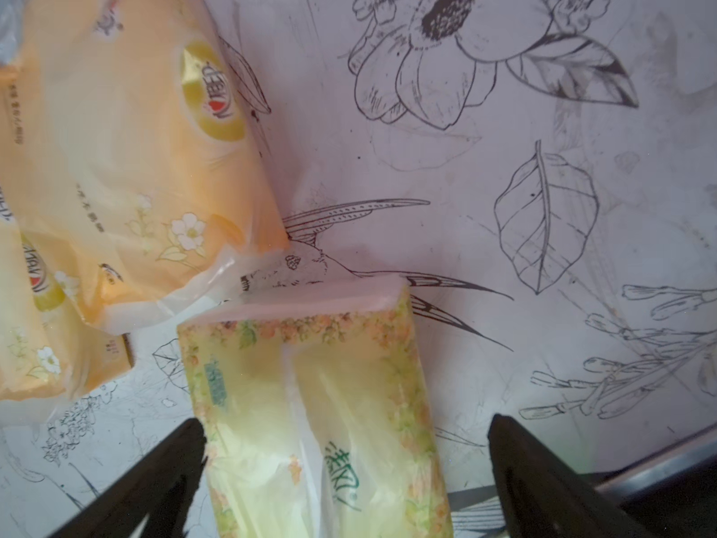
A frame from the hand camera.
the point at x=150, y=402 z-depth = 18.2 cm
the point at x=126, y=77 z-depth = 10.8 cm
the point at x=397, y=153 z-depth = 13.7 cm
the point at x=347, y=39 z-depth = 13.3 cm
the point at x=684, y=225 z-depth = 12.4 cm
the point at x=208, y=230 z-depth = 12.0 cm
